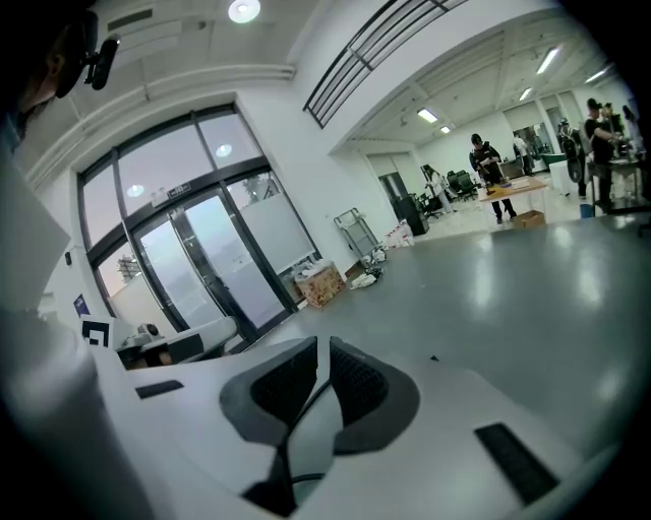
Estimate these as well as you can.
Along the camera's viewing axis, point <379, 263> is 2.67 m out.
Along the camera's viewing axis, point <438, 160> is 4.42 m out.
Along the camera's viewing axis, point <375, 309> is 1.57 m out.
Along the camera's viewing axis, point <335, 196> is 2.79 m out.
Along the camera's viewing axis, point <251, 144> is 2.30 m out.
Along the camera's viewing axis, point <427, 319> is 1.07 m out.
The photo places point <304, 231> at a depth of 2.76 m.
The 3D distance between point <304, 231> and point <251, 144> comes to 1.94 m.
